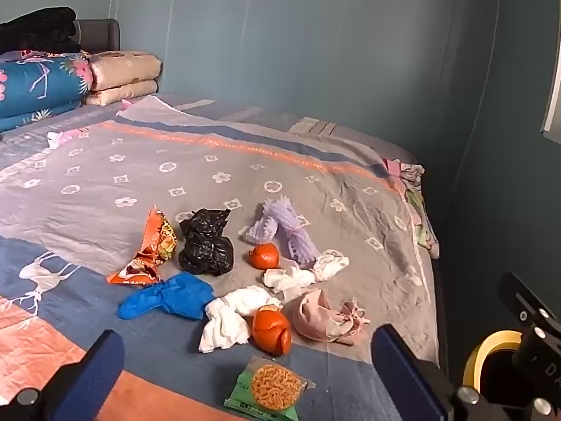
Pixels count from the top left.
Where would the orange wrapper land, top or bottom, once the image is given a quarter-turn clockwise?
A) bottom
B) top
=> B)
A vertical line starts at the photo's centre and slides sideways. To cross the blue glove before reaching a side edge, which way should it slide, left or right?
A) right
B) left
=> B)
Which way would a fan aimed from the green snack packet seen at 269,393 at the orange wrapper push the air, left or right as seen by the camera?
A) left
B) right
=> A)
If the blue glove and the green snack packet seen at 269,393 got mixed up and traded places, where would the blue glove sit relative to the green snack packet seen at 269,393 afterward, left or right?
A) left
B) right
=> B)
